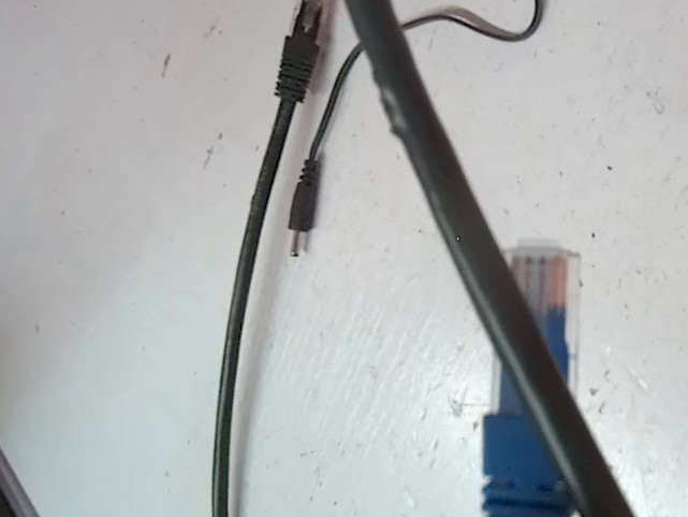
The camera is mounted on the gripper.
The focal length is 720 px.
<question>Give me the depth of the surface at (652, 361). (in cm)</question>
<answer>about 19.4 cm</answer>
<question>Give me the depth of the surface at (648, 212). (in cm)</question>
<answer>about 19.4 cm</answer>
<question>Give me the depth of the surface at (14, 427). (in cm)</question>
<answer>about 46.8 cm</answer>
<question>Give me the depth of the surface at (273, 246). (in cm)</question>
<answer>about 31.3 cm</answer>
